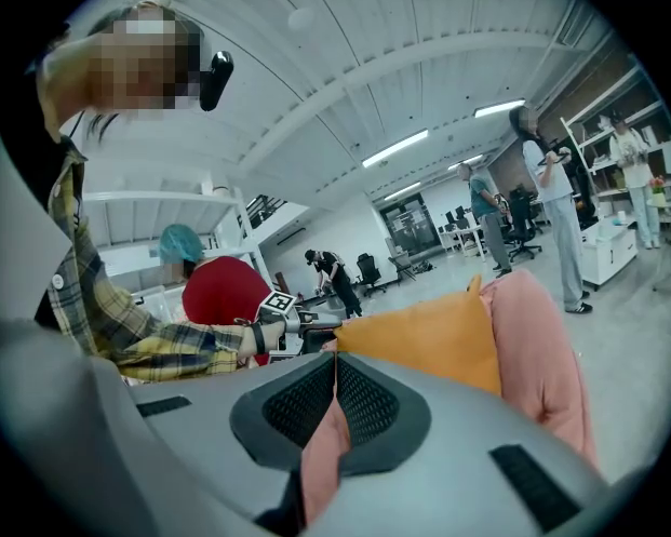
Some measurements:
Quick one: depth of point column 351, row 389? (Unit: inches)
3.3 inches

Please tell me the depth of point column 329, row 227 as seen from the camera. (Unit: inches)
192.2 inches

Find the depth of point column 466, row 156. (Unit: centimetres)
363.7 centimetres

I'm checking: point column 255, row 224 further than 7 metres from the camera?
no

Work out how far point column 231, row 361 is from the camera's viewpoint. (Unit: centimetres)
25.8 centimetres

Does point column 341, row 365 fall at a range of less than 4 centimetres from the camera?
no

